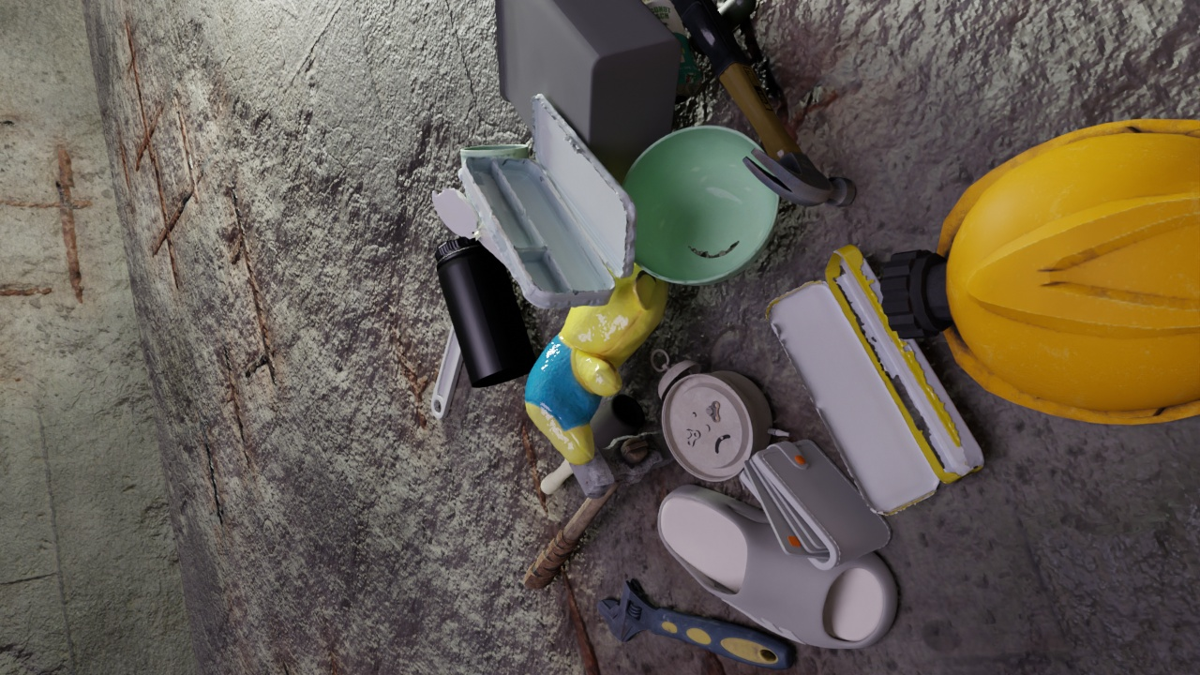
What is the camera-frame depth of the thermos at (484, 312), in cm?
108.5
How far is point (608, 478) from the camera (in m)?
0.95
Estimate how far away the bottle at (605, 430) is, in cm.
99.4
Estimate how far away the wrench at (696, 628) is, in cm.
91.2
